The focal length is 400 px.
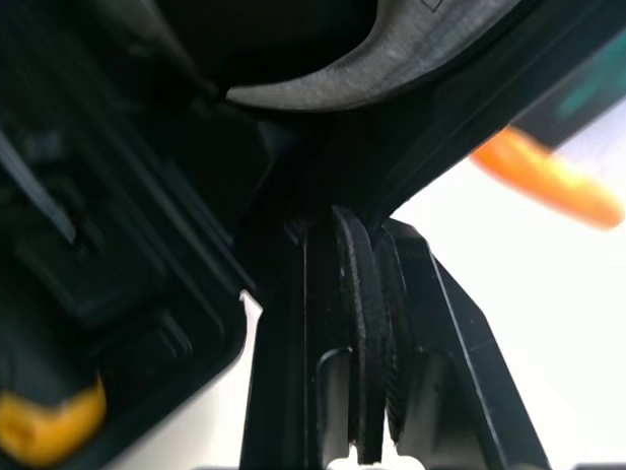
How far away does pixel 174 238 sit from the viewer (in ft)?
0.382

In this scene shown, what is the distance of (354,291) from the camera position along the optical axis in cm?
6.4

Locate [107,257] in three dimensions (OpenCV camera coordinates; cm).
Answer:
(-5.7, 0.6, 10.9)

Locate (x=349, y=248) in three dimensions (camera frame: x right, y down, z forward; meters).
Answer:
(0.006, 0.002, 0.069)

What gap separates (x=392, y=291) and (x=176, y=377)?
6.9 centimetres

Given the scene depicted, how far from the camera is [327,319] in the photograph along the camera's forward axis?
6.1 centimetres

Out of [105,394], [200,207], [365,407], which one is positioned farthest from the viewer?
[200,207]

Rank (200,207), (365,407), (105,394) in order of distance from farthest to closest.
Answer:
(200,207)
(105,394)
(365,407)

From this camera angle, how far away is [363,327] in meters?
0.060

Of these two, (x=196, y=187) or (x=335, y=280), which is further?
(x=196, y=187)

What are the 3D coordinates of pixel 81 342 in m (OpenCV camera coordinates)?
(-0.059, 0.027, 0.100)

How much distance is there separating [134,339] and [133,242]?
0.027 metres

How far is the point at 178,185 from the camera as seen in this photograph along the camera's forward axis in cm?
12.0

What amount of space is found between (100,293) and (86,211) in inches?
0.93

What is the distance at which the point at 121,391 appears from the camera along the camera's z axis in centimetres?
9.9

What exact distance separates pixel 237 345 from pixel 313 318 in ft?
0.201

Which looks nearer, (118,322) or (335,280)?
(335,280)

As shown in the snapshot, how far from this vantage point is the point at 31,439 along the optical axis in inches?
3.32

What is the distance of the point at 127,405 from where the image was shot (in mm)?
98

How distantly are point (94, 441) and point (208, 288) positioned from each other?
4.6 cm

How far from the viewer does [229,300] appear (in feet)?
0.385

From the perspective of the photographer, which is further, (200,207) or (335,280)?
(200,207)
